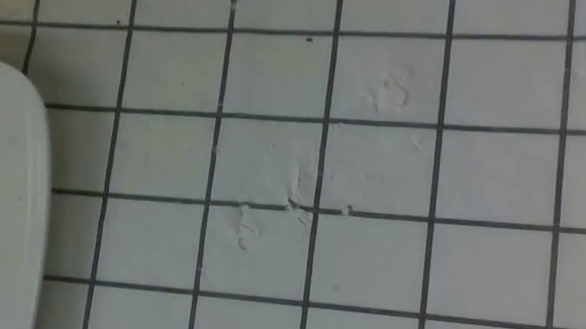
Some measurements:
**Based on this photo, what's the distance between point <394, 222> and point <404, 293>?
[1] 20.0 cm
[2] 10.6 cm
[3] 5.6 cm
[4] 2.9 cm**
4

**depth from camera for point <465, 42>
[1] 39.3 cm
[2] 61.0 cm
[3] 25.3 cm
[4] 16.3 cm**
1

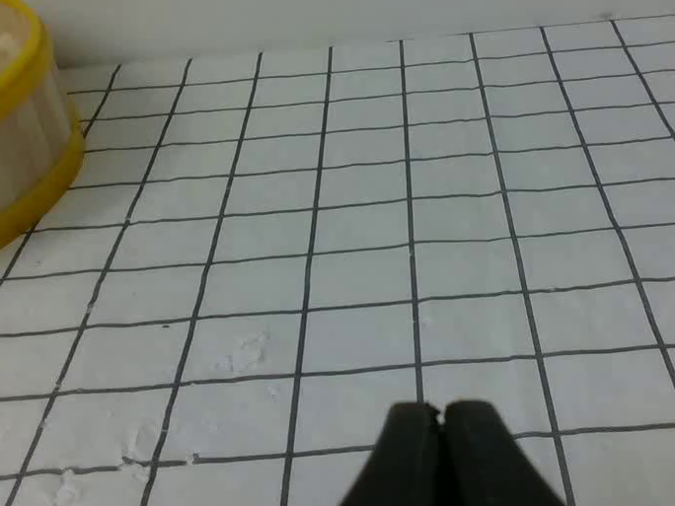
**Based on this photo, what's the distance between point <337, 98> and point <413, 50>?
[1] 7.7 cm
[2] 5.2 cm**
1

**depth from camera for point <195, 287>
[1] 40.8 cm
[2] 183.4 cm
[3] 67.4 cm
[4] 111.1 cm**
1

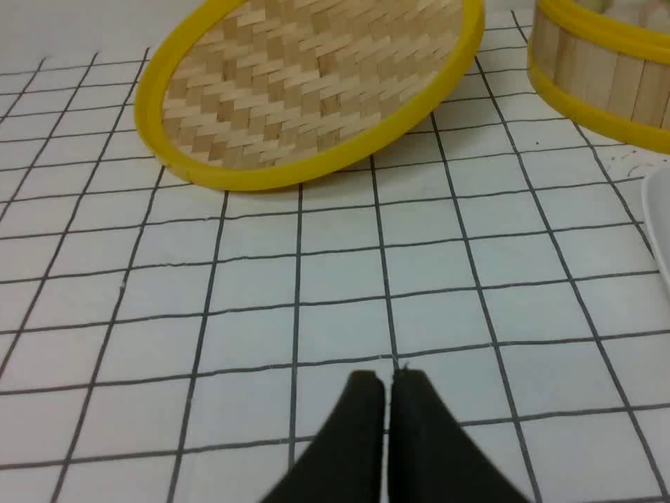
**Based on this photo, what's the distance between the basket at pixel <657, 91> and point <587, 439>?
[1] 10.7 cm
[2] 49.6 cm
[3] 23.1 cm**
3

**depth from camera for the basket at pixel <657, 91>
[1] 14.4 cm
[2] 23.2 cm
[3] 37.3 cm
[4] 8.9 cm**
3

